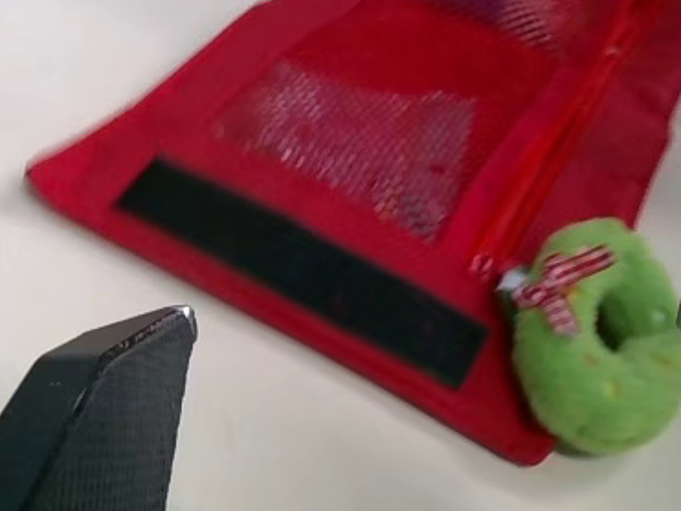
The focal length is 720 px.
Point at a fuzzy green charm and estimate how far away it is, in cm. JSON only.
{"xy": [604, 385], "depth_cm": 17.6}
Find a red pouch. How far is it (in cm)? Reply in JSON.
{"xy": [377, 144], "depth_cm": 24.7}
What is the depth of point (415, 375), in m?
0.19
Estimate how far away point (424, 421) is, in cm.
18.9
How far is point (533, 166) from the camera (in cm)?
25.6
